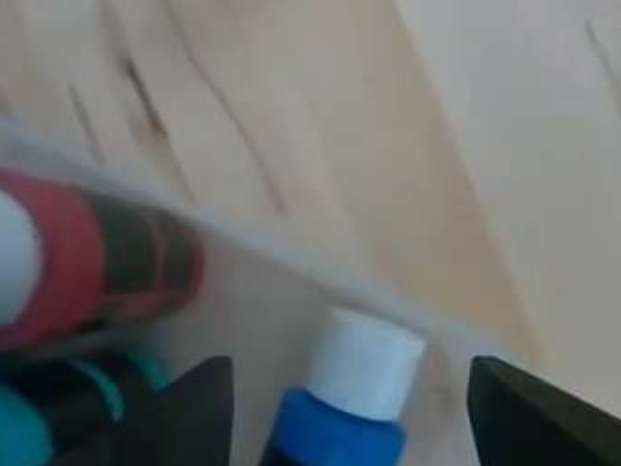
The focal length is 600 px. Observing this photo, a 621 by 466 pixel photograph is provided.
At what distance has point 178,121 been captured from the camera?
18.7 centimetres

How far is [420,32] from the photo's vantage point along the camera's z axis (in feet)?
0.580

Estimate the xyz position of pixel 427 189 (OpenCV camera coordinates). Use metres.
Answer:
(0.034, -0.012, 0.174)

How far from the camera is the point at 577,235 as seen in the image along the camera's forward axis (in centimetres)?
16.7

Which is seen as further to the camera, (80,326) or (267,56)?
(267,56)

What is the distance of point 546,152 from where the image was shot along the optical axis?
16.9 centimetres

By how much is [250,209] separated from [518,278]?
8.0 centimetres

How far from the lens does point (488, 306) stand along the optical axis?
16.9 centimetres

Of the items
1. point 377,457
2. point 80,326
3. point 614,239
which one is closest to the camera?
point 80,326

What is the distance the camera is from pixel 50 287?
106mm

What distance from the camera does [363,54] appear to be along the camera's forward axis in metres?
0.179

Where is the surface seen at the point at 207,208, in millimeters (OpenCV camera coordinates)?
(-31, -7, 183)

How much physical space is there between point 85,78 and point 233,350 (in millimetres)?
98

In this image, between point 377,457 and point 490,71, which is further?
point 490,71

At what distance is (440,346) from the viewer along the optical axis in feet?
0.559

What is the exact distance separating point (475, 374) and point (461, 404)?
0.070 meters

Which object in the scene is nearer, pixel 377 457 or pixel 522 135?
pixel 377 457

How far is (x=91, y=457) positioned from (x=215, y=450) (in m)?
0.025

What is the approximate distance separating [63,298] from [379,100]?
107 millimetres

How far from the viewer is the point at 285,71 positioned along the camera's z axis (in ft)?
0.598

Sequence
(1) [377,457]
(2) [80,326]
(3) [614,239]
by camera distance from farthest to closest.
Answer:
(3) [614,239] → (1) [377,457] → (2) [80,326]

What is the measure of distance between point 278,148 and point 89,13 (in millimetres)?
75

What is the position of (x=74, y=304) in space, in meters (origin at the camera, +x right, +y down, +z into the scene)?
(-0.045, 0.014, 0.114)
